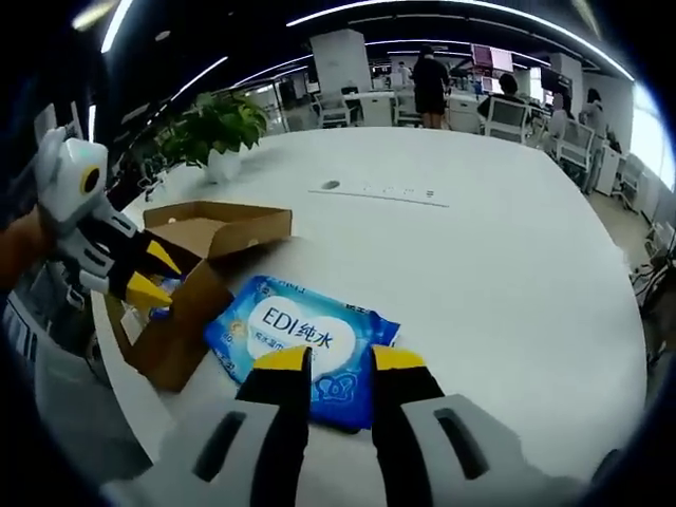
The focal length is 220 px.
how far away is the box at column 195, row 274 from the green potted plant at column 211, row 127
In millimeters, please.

563

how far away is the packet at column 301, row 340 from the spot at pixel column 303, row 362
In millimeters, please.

103

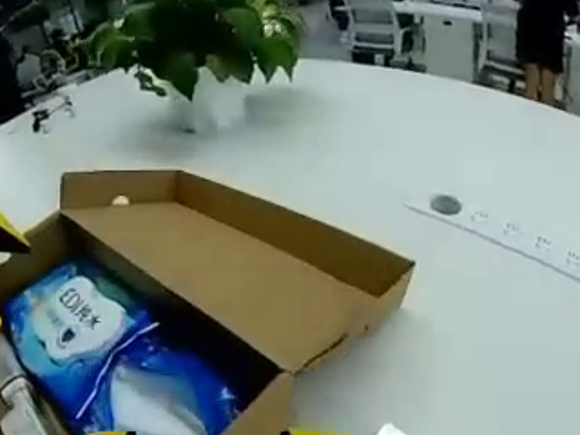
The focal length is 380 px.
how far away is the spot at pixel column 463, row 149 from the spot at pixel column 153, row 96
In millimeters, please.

829

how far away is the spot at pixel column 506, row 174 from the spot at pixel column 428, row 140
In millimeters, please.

142

